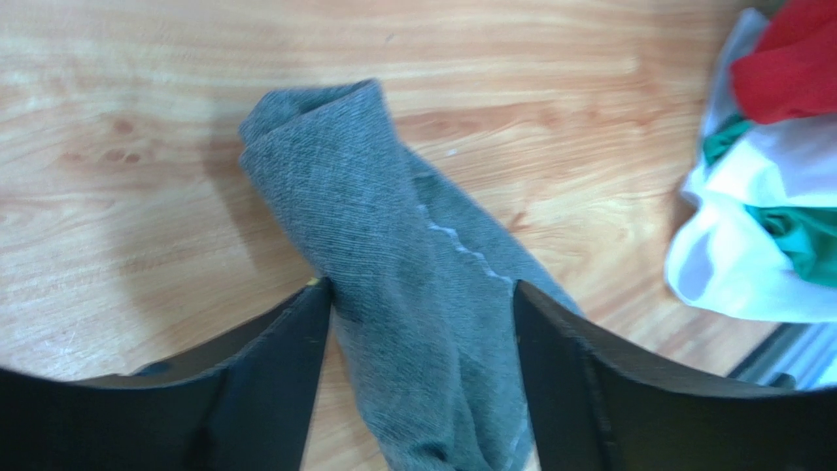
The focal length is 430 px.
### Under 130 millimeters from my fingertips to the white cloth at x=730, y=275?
nope

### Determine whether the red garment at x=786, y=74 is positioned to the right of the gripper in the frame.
yep

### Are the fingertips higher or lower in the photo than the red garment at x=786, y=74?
lower

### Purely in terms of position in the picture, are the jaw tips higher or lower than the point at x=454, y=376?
higher

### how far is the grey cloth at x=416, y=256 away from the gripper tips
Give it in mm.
16 millimeters

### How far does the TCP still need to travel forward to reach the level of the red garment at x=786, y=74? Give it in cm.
23.7 centimeters

